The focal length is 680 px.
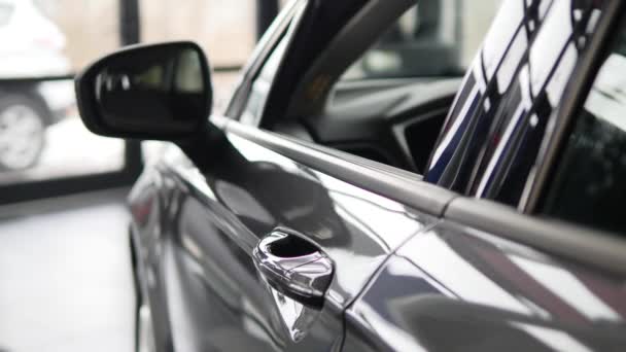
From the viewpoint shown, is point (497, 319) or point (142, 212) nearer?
point (497, 319)

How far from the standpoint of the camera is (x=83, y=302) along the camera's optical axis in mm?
3402

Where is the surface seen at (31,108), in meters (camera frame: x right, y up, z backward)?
(-2.38, 0.57, -5.77)

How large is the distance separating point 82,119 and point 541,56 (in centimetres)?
91

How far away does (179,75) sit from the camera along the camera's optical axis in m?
1.35

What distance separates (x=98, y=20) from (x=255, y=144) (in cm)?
487

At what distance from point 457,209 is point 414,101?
1.00 meters

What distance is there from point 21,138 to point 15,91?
1.34ft

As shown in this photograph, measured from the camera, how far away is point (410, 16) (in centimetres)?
527

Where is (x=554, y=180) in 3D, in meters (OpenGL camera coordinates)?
(0.23, 0.00, -0.66)

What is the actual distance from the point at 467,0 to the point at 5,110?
3.78m

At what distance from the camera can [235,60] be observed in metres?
6.51

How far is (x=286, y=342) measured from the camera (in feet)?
2.70

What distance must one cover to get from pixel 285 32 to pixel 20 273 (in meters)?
3.07

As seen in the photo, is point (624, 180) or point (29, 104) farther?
point (29, 104)

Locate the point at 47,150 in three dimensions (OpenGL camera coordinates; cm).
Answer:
(-230, 22, -593)

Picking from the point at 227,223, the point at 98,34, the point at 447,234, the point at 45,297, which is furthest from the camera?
the point at 98,34

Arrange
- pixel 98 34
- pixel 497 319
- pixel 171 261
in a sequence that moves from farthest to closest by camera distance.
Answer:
pixel 98 34
pixel 171 261
pixel 497 319

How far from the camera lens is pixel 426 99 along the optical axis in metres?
1.69

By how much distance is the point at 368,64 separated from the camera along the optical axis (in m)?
6.25

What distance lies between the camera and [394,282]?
68 cm

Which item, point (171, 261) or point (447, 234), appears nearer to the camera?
point (447, 234)

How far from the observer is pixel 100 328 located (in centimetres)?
307
